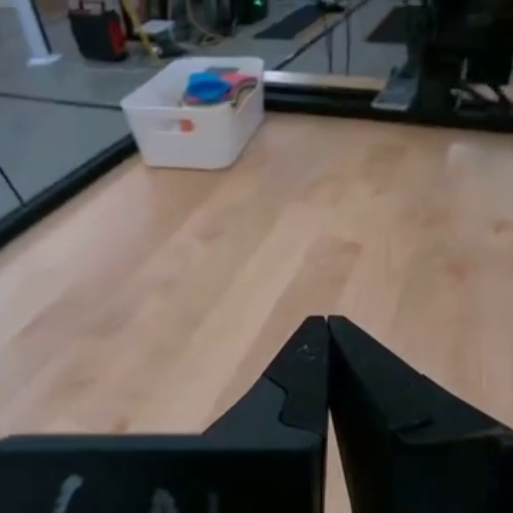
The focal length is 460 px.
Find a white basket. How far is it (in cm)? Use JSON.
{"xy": [194, 137], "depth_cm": 56.5}
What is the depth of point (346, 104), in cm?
68.9
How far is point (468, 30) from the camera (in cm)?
56.6
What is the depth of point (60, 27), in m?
4.571
